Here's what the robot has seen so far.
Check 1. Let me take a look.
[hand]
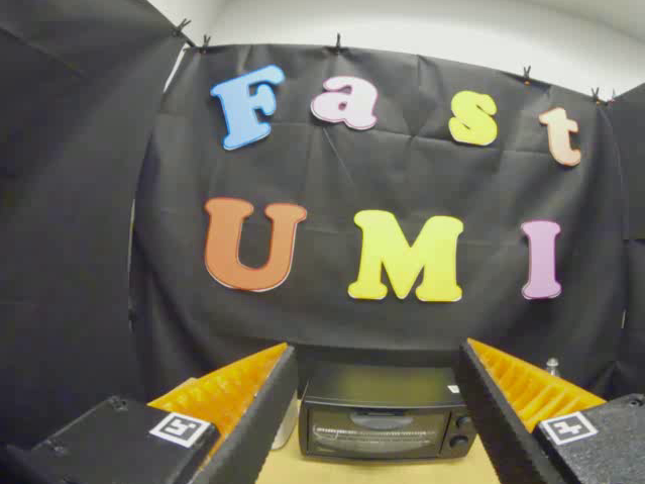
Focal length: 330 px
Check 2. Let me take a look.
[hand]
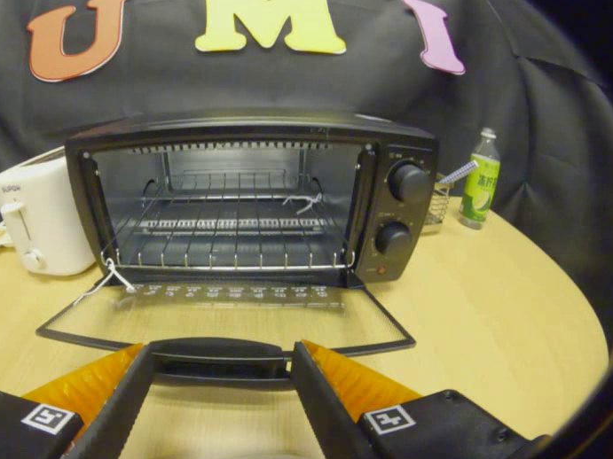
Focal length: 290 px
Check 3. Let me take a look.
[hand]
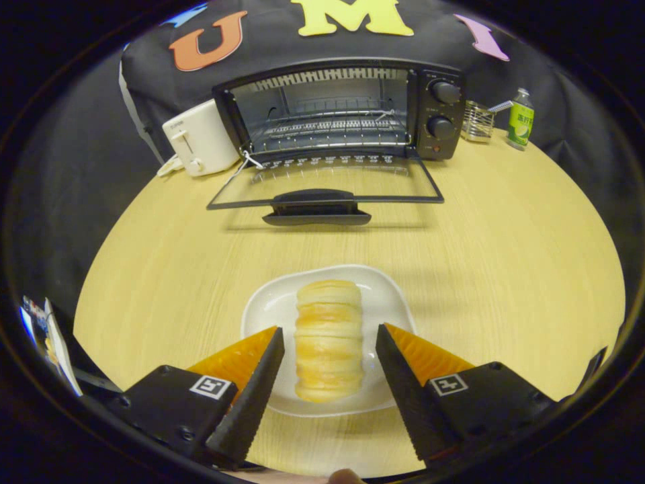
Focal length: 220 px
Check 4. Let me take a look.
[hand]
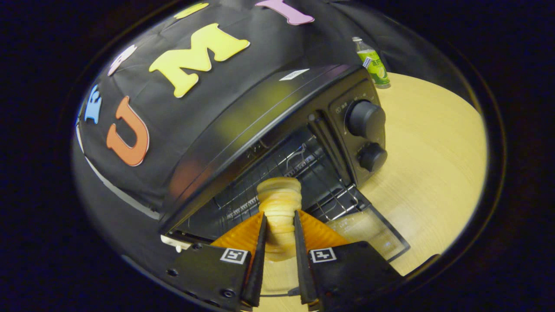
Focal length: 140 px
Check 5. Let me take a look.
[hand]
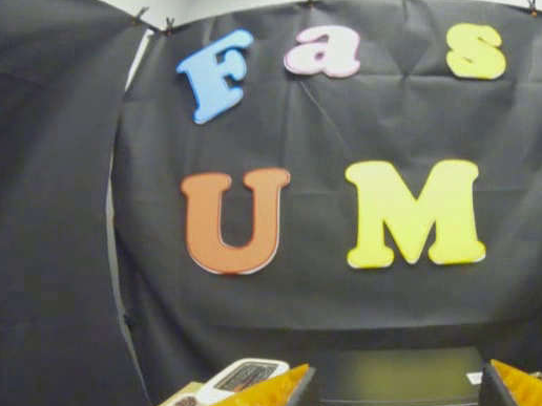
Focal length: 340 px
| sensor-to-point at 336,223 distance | 83 centimetres |
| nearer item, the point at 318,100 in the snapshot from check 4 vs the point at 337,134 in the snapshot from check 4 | the point at 318,100 in the snapshot from check 4 |
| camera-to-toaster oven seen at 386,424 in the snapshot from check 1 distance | 48 centimetres |
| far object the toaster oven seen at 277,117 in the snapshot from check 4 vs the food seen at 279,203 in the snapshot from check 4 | the food |
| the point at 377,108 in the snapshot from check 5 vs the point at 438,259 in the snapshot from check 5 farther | the point at 377,108 in the snapshot from check 5 |
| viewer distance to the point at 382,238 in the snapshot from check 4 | 12 centimetres |
